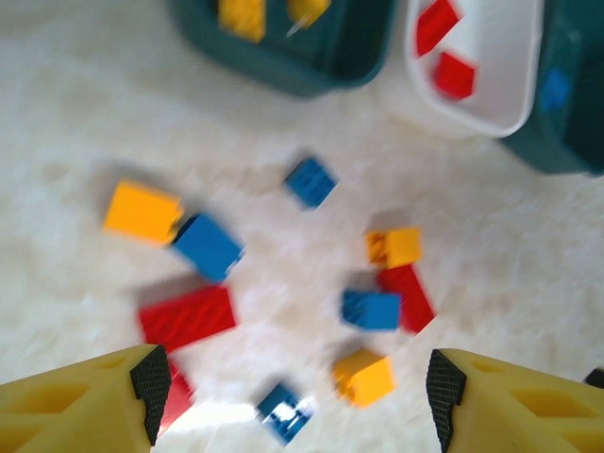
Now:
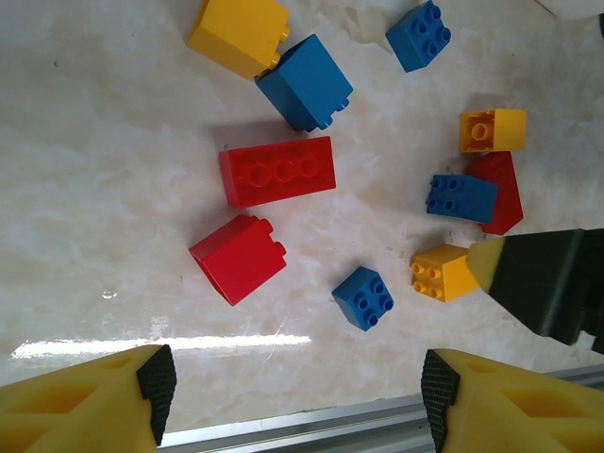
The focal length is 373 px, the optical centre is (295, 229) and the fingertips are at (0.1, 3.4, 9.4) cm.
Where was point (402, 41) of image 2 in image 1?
[295, 188]
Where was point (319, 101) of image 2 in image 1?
[213, 262]
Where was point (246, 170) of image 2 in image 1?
[154, 326]
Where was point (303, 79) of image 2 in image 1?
[197, 248]
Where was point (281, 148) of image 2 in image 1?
[185, 301]
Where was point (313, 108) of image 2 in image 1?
[209, 268]
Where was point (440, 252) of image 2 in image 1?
[355, 360]
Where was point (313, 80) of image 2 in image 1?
[205, 248]
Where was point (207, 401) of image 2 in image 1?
out of view
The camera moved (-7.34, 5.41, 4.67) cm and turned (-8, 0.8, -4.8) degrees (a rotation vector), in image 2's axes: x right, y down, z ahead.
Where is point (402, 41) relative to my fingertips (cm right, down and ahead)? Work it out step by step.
Match in image 1: (295, 188)
Lens distortion: small
Corrected for the turn = (295, 188) rotated by (8, -0.8, 4.8) degrees = (295, 134)
Shift in x = 295 - 402 = -107 px
Pixels from centre = 295 - 295 = 0 px
Depth = (focal length × move right - pixels from centre × move ahead) / shift = (373 × (-7.34) - 0 × 4.67) / (-107) = (-2737.82 - 0) / (-107) = -2737.82 / (-107) = 25.6 cm
Right of the camera ≈ 7.4 cm
Down from the camera ≈ -13.1 cm
From the fingertips = (right, down, depth) - fingertips = (7.4, -13.1, 25.6) - (0.1, 3.4, 9.4) = (7.3, -16.5, 16.2) cm
Between the fingers? no
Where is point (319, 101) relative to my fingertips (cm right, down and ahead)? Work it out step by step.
Match in image 1: (213, 262)
Lens distortion: small
Corrected for the turn = (213, 262) rotated by (8, -0.8, 4.8) degrees = (207, 203)
Shift in x = 207 - 319 = -112 px
Pixels from centre = 207 - 295 = -88 px
Depth = (focal length × move right - pixels from centre × move ahead) / shift = (373 × (-7.34) - (-88) × 4.67) / (-112) = (-2737.82 - (-410.96)) / (-112) = -2326.86 / (-112) = 20.8 cm
Right of the camera = (x - centre x) × depth / focal length = (319 - 295) × 20.8 / 373 = 1.3 cm
Down from the camera = (y - centre y) × depth / focal length = (101 - 229) × 20.8 / 373 = -7.1 cm
From the fingertips = (right, down, depth) - fingertips = (1.3, -7.1, 20.8) - (0.1, 3.4, 9.4) = (1.2, -10.5, 11.4) cm
Between the fingers? no
